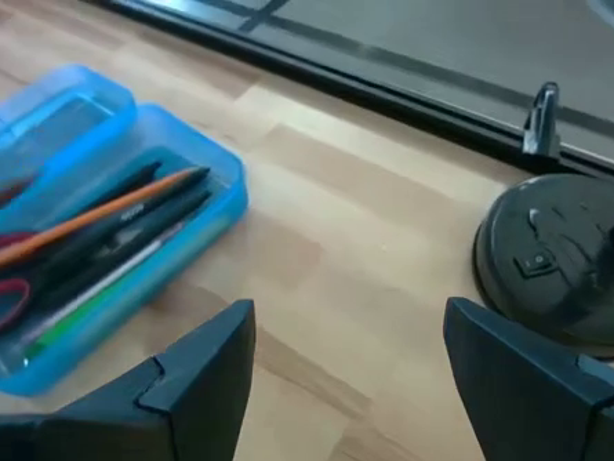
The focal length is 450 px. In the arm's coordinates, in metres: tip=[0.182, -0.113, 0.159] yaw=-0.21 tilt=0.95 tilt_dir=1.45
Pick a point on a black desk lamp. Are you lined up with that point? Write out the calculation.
Black desk lamp: pixel (589, 269)
Spot straight below the gripper: (375, 449)
Gap right in the picture ≈ 0.135 m
Gap up in the picture ≈ 0.092 m
Picture right, in the arm's axes = (cos(yaw), sin(yaw)) = (cos(-0.21), sin(-0.21)) = (0.978, -0.208)
Picture up, in the arm's axes = (-sin(yaw), cos(yaw)) = (0.208, 0.978)
Move = gap right × picture right + gap up × picture up = 0.135 × (0.978, -0.208) + 0.092 × (0.208, 0.978) = (0.151, 0.062) m
Goal = tip + move = (0.182, -0.113) + (0.151, 0.062) = (0.333, -0.051) m
Length of the move = √(0.151² + 0.062²) = 0.163 m
Lined up (within 0.02 m)? 0.163 ≥ 0.02, so no
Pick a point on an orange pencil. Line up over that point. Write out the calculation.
Orange pencil: pixel (90, 220)
Spot straight below the gripper: (375, 449)
Gap right in the picture ≈ -0.199 m
Gap up in the picture ≈ 0.155 m
Picture right, in the arm's axes = (cos(yaw), sin(yaw)) = (cos(-0.21), sin(-0.21)) = (0.978, -0.208)
Picture up, in the arm's axes = (-sin(yaw), cos(yaw)) = (0.208, 0.978)
Move = gap right × picture right + gap up × picture up = -0.199 × (0.978, -0.208) + 0.155 × (0.208, 0.978) = (-0.162, 0.193) m
Goal = tip + move = (0.182, -0.113) + (-0.162, 0.193) = (0.020, 0.080) m
Length of the move = √((-0.162)² + 0.193²) = 0.252 m
Lined up to begin with (within 0.02 m)? 0.252 ≥ 0.02, so no
